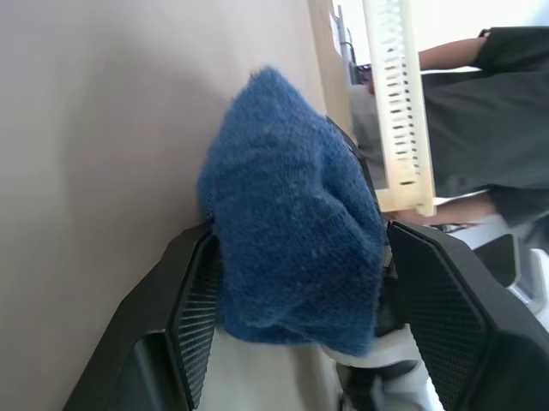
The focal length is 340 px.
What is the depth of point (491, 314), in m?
0.059
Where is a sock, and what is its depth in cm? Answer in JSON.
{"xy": [292, 247], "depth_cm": 7.9}
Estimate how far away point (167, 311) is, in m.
0.063
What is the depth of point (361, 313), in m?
0.084
